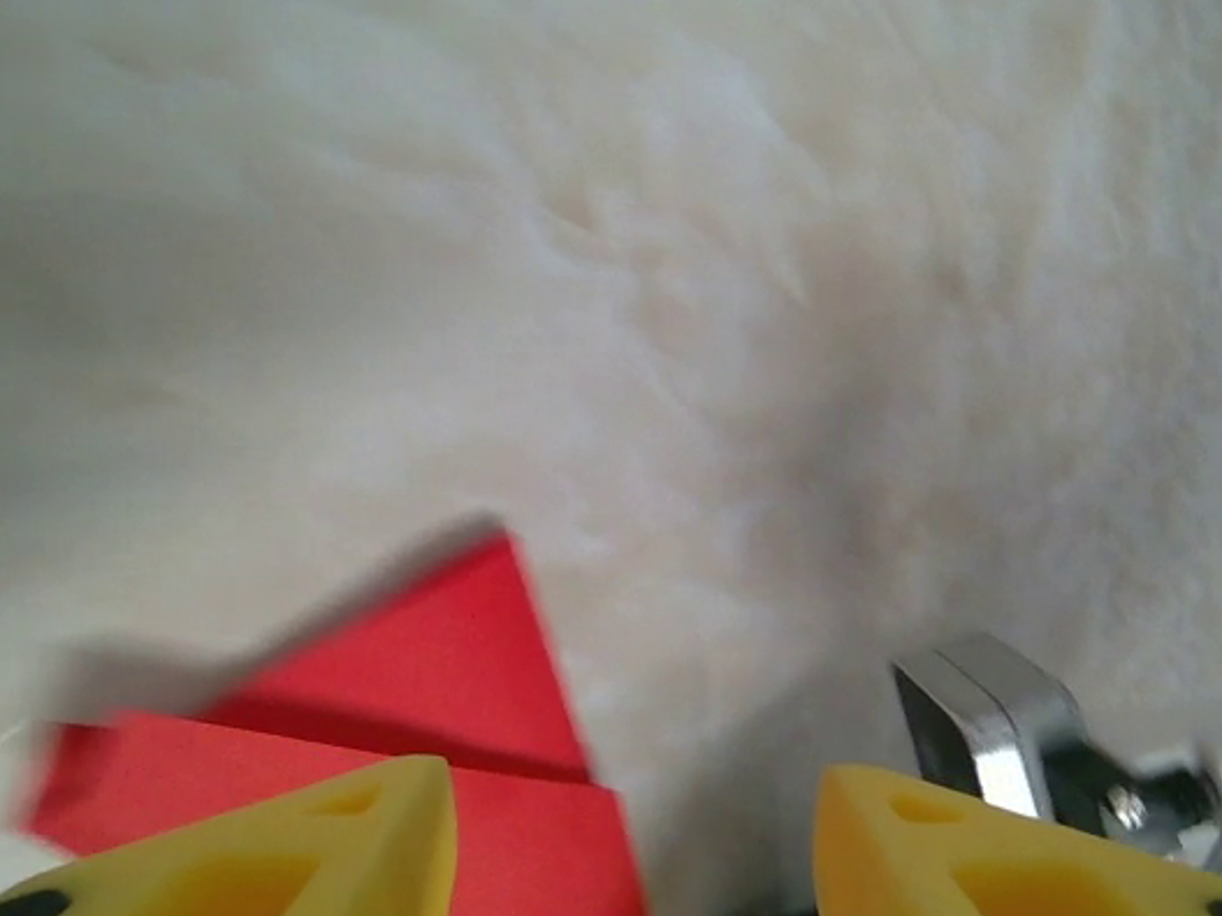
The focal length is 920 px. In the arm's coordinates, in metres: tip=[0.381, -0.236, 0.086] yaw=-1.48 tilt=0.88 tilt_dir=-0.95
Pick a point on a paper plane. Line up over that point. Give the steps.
Paper plane: pixel (413, 685)
Spot straight below the gripper: (317, 673)
Error right in the image ≈ 0.017 m
Error up in the image ≈ -0.005 m
Image right, in the arm's axes = (cos(yaw), sin(yaw)) = (cos(-1.48), sin(-1.48)) = (0.091, -0.996)
Image up, in the arm's axes = (-sin(yaw), cos(yaw)) = (0.996, 0.091)
Move = error right × image right + error up × image up = 0.017 × (0.091, -0.996) + (-0.005) × (0.996, 0.091) = (-0.003, -0.017) m
New position = tip + move = (0.381, -0.236) + (-0.003, -0.017) = (0.378, -0.253) m
Length of the move = √((-0.003)² + (-0.017)²) = 0.017 m
Lined up before moving (within 0.02 m)? 0.017 < 0.02, so yes
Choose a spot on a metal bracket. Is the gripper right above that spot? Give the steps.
Metal bracket: pixel (993, 720)
Spot straight below the gripper: (317, 673)
Error right in the image ≈ 0.104 m
Error up in the image ≈ -0.016 m
Image right, in the arm's axes = (cos(yaw), sin(yaw)) = (cos(-1.48), sin(-1.48)) = (0.091, -0.996)
Image up, in the arm's axes = (-sin(yaw), cos(yaw)) = (0.996, 0.091)
Move = error right × image right + error up × image up = 0.104 × (0.091, -0.996) + (-0.016) × (0.996, 0.091) = (-0.006, -0.105) m
New position = tip + move = (0.381, -0.236) + (-0.006, -0.105) = (0.375, -0.341) m
Length of the move = √((-0.006)² + (-0.105)²) = 0.105 m
Lined up (within 0.02 m)? 0.105 ≥ 0.02, so no
